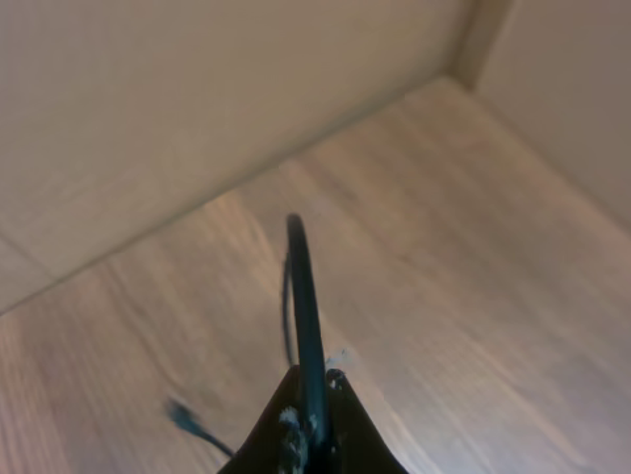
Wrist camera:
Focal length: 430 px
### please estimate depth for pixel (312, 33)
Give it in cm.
About 45.2 centimeters from the camera.

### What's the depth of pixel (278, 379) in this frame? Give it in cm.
The depth is 44.5 centimeters.

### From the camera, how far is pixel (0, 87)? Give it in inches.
Depth: 12.1 inches.

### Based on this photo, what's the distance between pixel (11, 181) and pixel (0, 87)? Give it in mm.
About 91 millimeters apart.

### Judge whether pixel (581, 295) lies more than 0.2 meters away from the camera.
Yep

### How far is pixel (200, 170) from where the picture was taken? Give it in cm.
50.5 centimeters, roughly.

